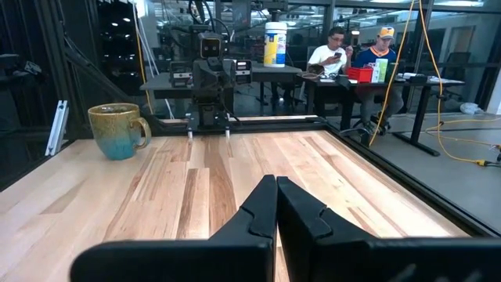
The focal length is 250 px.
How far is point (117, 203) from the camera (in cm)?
41.2
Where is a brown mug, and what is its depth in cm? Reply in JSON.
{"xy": [119, 130], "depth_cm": 52.1}
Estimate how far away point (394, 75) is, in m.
2.463
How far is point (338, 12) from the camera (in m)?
3.774
